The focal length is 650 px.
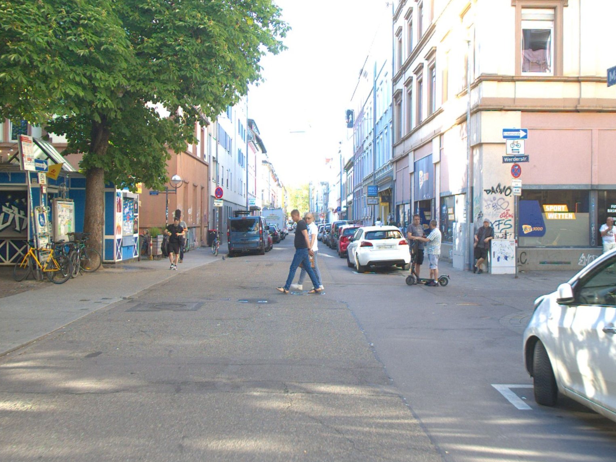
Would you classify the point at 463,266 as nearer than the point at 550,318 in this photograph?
No

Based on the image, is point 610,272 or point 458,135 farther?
point 458,135

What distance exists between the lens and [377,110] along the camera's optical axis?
48386 mm

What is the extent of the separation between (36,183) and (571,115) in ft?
55.5

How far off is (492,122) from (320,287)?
9270 millimetres

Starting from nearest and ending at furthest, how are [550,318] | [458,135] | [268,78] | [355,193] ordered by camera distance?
[550,318] < [268,78] < [458,135] < [355,193]

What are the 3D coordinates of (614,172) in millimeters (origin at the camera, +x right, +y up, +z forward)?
(9760, 1757, 20650)

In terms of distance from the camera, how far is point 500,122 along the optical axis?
20494 mm

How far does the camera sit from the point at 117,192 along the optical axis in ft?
74.2

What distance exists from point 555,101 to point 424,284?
7636 millimetres

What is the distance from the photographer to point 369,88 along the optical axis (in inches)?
2134

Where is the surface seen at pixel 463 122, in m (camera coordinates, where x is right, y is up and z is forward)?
(5.49, 3.64, 22.82)

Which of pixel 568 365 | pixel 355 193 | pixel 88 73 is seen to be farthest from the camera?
pixel 355 193

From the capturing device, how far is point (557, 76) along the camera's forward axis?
2044 centimetres

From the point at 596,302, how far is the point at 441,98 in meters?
22.6

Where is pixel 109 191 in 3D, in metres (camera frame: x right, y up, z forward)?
(-6.87, 1.29, 22.57)

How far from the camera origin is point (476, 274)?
1964 cm

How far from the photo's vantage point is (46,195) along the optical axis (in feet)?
67.0

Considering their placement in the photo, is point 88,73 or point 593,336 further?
point 88,73

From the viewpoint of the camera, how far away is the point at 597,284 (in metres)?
5.01

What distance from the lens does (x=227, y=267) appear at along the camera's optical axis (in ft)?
75.2

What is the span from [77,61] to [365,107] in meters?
44.7

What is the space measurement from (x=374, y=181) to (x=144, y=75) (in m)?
35.2
